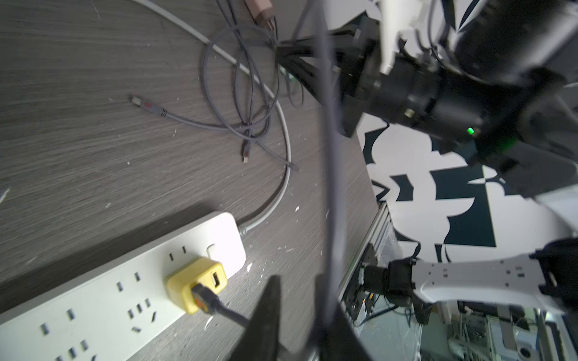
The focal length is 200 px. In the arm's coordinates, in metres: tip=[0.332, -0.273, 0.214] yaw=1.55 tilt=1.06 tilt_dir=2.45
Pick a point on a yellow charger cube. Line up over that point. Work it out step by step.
Yellow charger cube: pixel (205, 271)
Going straight down, the gripper lands at: (173, 261)
Gap right in the image ≈ 0.016 m
Gap up in the image ≈ -0.007 m
Image right, in the arm's axes = (cos(yaw), sin(yaw)) = (cos(1.55), sin(1.55)) = (0.021, 1.000)
Image up, in the arm's axes = (-sin(yaw), cos(yaw)) = (-1.000, 0.021)
Move = gap right · image right + gap up · image up = 0.016 · (0.021, 1.000) + (-0.007) · (-1.000, 0.021) = (0.007, 0.016) m
Target = tip + move = (0.332, -0.273) + (0.007, 0.016) = (0.339, -0.257) m
Distance to move = √(0.007² + 0.016²) = 0.017 m
Lined up to begin with (within 0.02 m)? 0.017 < 0.02, so yes
